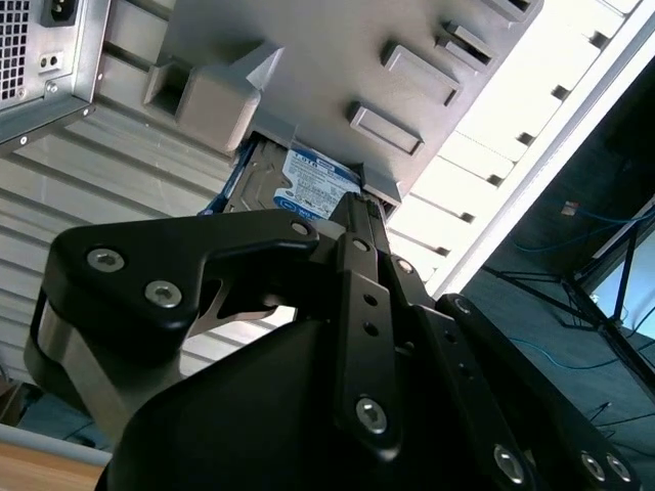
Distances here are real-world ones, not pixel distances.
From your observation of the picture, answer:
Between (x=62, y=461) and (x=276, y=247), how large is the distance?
3.218 ft

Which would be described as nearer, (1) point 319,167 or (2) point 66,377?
(2) point 66,377

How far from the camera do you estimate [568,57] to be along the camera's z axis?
0.953ft

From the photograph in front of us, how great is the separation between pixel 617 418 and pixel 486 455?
2265 millimetres

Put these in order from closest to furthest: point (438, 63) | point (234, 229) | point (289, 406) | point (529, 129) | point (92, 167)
point (289, 406), point (234, 229), point (438, 63), point (529, 129), point (92, 167)

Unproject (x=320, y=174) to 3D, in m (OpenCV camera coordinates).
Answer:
(-0.004, -0.048, 0.282)

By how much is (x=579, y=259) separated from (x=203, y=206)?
55.04 inches

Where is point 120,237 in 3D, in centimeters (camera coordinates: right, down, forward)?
(-4.2, -0.1, 8.2)

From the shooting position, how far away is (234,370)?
0.071 m

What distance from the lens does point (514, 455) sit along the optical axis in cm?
6.6

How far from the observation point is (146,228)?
0.088 metres

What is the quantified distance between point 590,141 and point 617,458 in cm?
134.6

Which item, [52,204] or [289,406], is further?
[52,204]

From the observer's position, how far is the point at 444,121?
0.307m

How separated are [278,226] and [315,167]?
0.183 metres

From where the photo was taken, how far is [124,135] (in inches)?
12.80

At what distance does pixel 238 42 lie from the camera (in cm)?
28.3

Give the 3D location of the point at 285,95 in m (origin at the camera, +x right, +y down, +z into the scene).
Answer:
(-0.031, -0.110, 0.301)

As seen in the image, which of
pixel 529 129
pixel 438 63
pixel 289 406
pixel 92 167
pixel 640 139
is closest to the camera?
pixel 289 406

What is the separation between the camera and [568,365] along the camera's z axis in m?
1.603

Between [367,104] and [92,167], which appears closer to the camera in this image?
[367,104]

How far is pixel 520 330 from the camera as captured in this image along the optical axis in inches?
59.57

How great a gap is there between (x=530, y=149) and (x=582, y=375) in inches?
66.61
